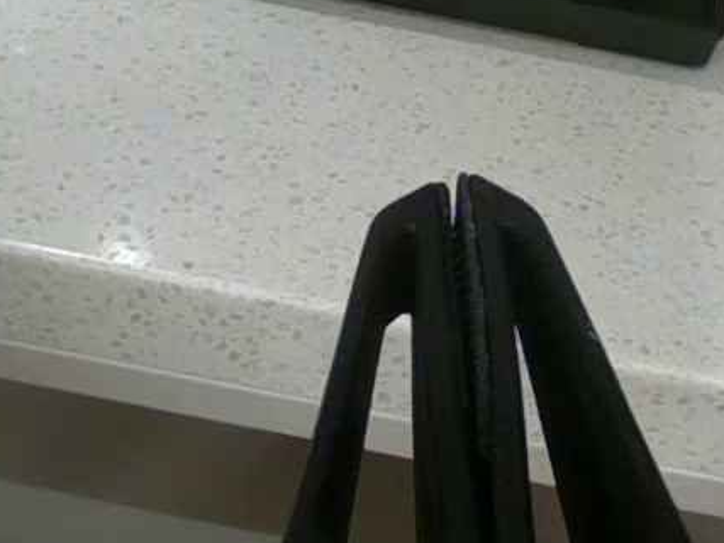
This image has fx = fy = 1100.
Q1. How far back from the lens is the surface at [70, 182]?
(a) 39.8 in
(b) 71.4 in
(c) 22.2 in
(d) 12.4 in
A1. (d) 12.4 in

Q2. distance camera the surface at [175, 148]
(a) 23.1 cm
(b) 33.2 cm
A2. (b) 33.2 cm

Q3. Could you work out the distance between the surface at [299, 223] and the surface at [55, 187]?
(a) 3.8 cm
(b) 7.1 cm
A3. (b) 7.1 cm

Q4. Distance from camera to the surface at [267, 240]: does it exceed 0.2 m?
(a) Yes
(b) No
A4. (a) Yes

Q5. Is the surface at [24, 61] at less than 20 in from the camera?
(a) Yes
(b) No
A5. (a) Yes

